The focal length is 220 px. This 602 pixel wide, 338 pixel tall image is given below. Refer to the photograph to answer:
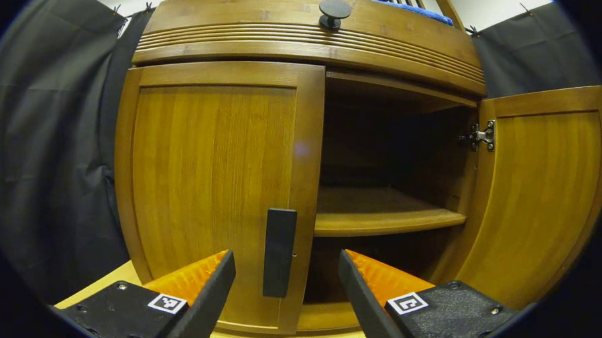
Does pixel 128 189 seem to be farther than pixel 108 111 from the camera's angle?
No

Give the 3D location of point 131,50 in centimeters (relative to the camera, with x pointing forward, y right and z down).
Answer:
(64.4, -83.3, -63.8)

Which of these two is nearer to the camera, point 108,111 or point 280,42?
point 280,42

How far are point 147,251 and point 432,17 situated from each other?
0.65 meters

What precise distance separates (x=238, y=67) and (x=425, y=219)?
0.37 metres

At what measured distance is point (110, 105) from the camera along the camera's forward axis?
0.65m

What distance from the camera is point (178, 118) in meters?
0.22

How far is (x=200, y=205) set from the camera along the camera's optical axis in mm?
237

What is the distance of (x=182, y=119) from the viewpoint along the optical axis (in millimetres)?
221

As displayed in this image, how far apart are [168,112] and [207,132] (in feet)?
0.21

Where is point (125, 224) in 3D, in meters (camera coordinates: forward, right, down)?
(0.227, -0.255, 0.102)

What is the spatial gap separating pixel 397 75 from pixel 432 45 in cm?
10.0

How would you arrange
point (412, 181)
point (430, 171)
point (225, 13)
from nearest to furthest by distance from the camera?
point (225, 13)
point (430, 171)
point (412, 181)

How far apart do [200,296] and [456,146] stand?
428 millimetres

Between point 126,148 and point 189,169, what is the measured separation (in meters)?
0.10

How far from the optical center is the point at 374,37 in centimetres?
22.1

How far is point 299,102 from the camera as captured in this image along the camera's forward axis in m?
0.23

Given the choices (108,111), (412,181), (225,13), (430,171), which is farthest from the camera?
(108,111)

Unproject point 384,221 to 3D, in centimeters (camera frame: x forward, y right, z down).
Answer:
(30.0, 12.6, 9.2)

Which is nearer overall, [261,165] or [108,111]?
[261,165]

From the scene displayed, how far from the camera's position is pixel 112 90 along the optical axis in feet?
2.12

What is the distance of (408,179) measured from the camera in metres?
0.51

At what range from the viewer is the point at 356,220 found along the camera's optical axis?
30.5 cm
